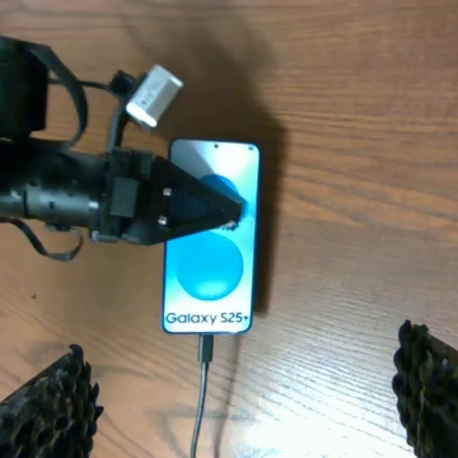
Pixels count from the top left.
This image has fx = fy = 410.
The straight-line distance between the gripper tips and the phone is 25 cm.
